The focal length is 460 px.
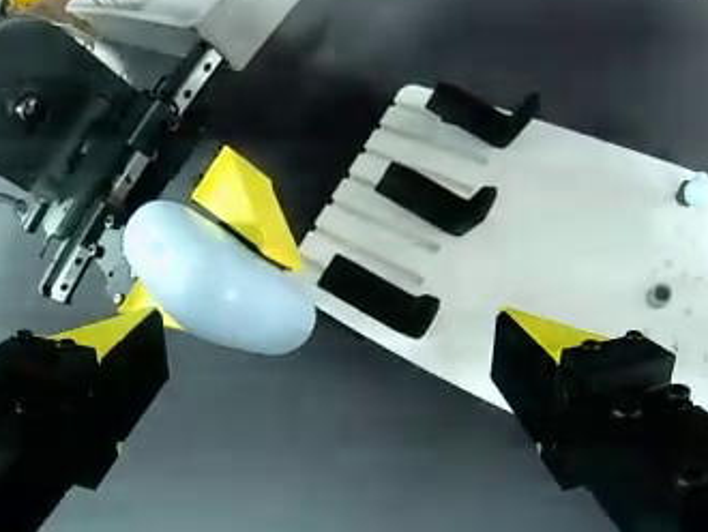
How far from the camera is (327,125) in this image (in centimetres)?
31.5

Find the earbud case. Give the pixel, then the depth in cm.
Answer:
(219, 279), 10.5 cm

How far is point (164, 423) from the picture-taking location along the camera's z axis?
0.908 feet

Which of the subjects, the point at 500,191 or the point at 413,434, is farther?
the point at 500,191

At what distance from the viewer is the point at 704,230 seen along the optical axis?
0.194m

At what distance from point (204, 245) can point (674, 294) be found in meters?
0.219

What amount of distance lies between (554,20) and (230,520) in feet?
1.326

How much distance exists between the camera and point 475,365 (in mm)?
222

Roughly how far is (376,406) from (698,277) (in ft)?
0.601

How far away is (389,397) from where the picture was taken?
23.7cm

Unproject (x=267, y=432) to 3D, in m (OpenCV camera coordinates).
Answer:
(-0.049, 0.100, 0.253)

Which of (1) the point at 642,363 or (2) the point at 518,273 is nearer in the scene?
(1) the point at 642,363

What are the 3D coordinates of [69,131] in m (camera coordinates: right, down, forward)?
(-0.122, -0.051, 0.161)

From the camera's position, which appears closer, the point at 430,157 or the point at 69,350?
the point at 69,350

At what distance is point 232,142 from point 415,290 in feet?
0.638

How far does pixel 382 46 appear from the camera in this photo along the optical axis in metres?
0.324

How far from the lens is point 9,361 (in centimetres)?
7.1

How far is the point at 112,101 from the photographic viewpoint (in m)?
0.167
